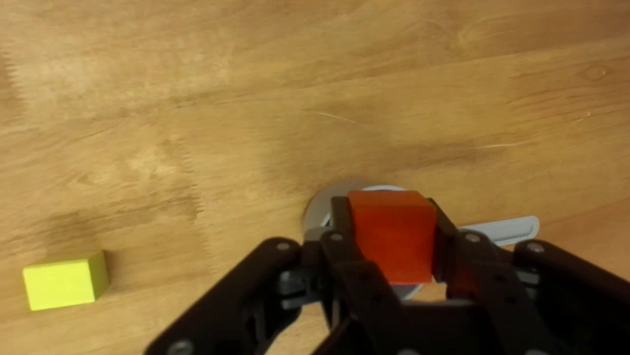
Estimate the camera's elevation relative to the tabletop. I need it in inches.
10.1
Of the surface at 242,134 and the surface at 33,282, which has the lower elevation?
surface at 242,134
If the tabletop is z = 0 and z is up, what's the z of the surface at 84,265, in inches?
1.1
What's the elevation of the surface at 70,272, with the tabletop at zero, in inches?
1.1
